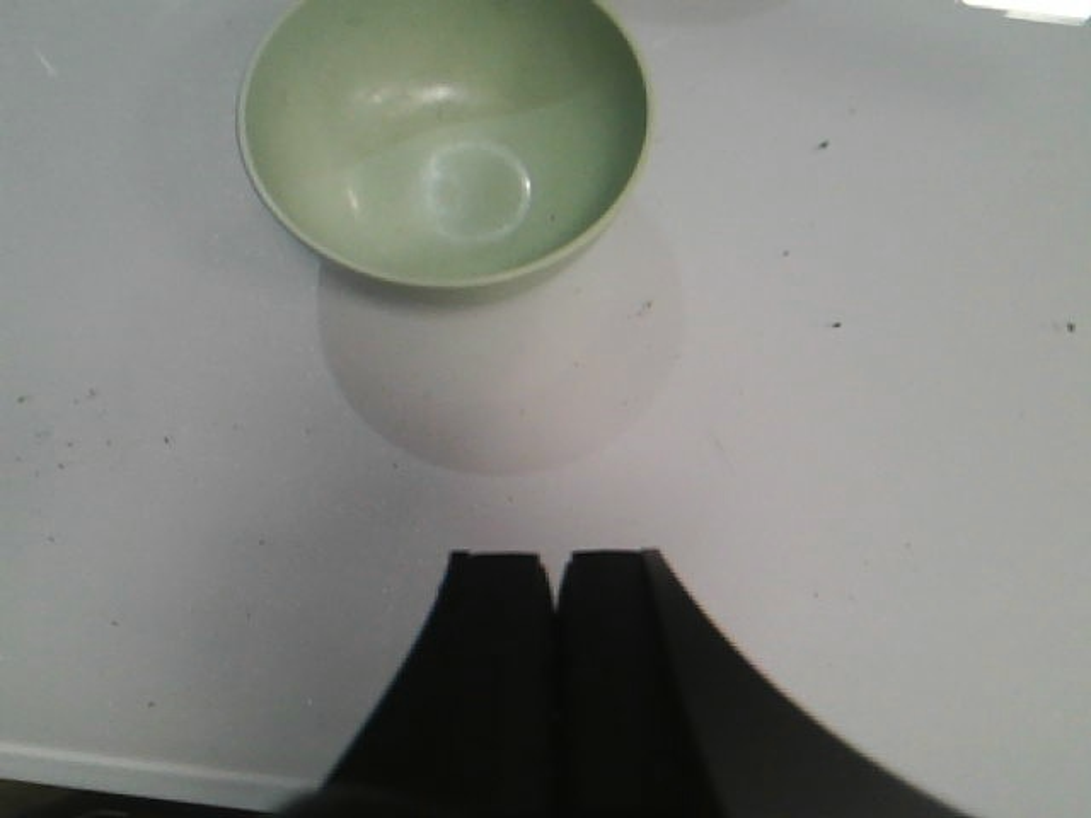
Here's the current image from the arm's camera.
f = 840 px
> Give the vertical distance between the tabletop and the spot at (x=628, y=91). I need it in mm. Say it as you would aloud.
Forty-three millimetres
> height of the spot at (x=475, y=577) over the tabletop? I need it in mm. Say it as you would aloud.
One hundred seventy-seven millimetres
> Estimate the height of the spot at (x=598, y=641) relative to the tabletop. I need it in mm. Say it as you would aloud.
One hundred eighty-five millimetres
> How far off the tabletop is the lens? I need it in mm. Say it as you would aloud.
Two hundred eighty-four millimetres
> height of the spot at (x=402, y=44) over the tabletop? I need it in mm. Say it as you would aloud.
Sixteen millimetres
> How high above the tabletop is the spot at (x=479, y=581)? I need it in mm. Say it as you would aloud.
One hundred seventy-eight millimetres
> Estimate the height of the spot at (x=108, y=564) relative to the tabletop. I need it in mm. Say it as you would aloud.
Zero millimetres
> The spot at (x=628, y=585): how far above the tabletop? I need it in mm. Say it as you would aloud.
One hundred seventy-seven millimetres
